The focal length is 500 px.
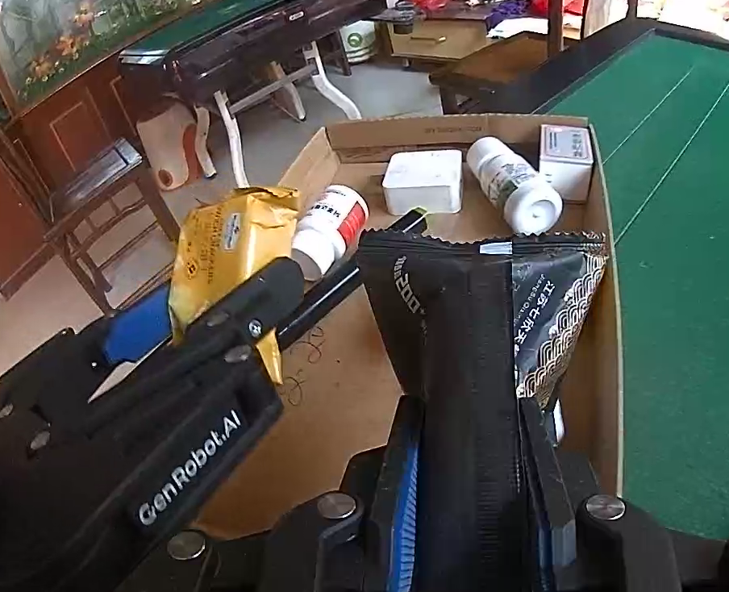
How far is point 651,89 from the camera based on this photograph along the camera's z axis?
1.317 ft

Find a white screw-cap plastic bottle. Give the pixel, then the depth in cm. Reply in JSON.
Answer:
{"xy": [517, 186], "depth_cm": 27.2}

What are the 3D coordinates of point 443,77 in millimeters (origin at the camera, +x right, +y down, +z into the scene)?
(190, -570, 1196)

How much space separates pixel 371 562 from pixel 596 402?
0.159 meters

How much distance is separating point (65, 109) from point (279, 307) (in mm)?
2778

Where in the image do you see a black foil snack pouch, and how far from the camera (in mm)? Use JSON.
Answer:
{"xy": [472, 356], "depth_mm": 108}

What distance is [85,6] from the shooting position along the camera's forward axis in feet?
6.831

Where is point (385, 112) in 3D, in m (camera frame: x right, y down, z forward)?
(0.079, -0.861, 2.230)

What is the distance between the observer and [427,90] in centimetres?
229.0

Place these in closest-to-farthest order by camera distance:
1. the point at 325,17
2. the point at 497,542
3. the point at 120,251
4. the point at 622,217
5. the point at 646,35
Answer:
the point at 497,542 → the point at 622,217 → the point at 646,35 → the point at 325,17 → the point at 120,251

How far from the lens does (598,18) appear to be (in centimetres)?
92.6

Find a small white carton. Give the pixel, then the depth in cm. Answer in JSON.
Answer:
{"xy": [567, 152], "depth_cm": 28.5}

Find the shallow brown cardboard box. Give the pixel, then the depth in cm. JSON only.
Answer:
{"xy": [613, 331], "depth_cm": 19.4}

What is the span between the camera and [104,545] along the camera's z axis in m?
0.075

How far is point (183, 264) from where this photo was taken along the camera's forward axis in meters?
0.189

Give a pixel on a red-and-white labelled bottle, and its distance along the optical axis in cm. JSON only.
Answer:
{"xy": [333, 227], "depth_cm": 29.2}

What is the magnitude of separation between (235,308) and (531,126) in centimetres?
26.1

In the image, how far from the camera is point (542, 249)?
12.8cm

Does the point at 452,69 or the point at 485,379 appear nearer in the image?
the point at 485,379

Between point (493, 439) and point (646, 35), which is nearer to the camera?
point (493, 439)

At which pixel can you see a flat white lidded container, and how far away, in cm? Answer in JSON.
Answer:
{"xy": [424, 182], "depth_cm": 31.0}

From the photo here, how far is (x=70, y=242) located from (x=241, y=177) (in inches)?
29.02

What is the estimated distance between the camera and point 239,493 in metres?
0.225
